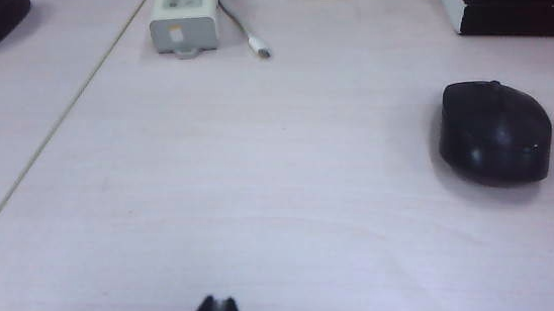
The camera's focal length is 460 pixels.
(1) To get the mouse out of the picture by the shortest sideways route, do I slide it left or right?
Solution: right
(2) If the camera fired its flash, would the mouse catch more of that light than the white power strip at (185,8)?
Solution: yes
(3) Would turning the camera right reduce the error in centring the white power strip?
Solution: no
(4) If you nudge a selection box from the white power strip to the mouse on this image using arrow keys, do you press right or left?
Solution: right
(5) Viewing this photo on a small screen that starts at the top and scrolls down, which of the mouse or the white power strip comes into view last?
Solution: the mouse
